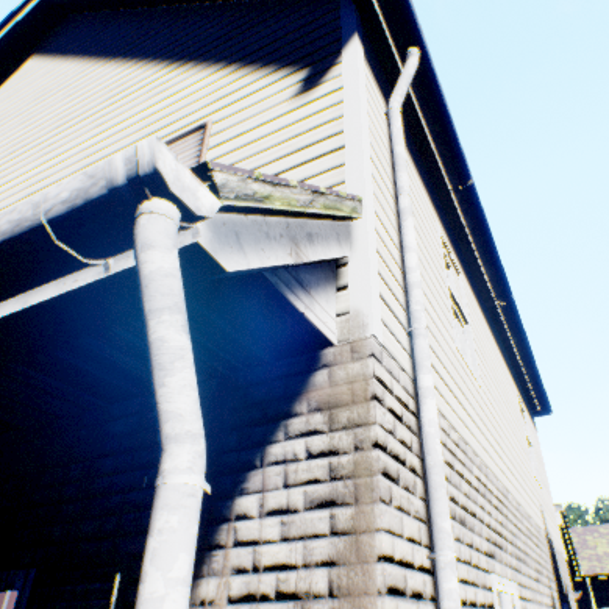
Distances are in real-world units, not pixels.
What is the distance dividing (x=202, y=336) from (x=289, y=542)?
107cm

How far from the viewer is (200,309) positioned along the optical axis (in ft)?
7.75

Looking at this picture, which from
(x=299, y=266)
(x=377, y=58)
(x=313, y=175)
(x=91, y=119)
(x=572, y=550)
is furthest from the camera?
(x=572, y=550)

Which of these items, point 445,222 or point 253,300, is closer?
point 253,300

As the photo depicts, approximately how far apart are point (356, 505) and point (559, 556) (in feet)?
29.2

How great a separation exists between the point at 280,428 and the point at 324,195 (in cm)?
117

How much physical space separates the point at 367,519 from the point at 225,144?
10.6ft

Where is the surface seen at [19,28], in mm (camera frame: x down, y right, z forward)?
(-4316, -4450, 8653)

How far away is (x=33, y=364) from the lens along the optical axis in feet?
9.33

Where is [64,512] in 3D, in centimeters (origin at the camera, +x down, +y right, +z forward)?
(123, -139, 299)

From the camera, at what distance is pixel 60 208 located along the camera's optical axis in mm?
1555

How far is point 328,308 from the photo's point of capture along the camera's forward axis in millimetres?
2641

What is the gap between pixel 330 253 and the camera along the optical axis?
2.58 m

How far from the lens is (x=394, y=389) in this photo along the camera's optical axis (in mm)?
2608

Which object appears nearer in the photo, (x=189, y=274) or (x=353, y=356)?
(x=189, y=274)

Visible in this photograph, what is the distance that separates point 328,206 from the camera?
2486 millimetres

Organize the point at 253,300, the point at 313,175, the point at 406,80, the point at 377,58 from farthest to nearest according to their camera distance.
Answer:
the point at 377,58 → the point at 406,80 → the point at 313,175 → the point at 253,300

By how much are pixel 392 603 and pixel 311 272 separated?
5.05ft

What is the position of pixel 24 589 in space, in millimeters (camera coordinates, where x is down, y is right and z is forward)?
(1579, -1534, 2822)

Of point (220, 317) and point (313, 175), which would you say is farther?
point (313, 175)

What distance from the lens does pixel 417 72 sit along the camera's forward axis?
4.79 meters

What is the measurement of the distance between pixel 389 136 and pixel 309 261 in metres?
2.41

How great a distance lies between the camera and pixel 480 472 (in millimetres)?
4078
